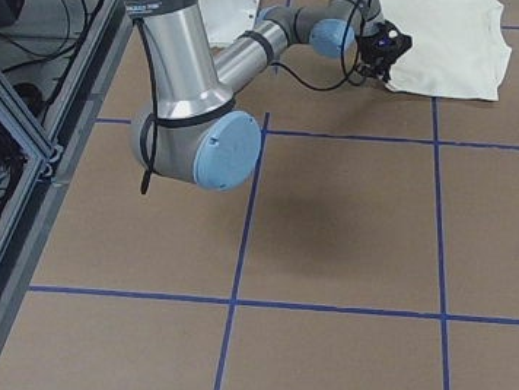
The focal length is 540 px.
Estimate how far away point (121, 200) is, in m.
1.152
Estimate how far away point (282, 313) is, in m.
1.012
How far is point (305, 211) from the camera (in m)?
1.139
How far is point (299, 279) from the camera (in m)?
1.054
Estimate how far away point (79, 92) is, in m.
2.381
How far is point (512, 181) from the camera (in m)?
1.183
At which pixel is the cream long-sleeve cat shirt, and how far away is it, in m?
(454, 25), 1.462 m
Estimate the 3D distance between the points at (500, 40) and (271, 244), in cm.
82.5
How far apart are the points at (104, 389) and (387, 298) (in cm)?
52.7
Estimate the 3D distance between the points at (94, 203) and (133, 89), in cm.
31.9
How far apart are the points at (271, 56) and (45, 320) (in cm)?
65.2
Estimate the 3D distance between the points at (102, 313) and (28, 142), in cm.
128.9
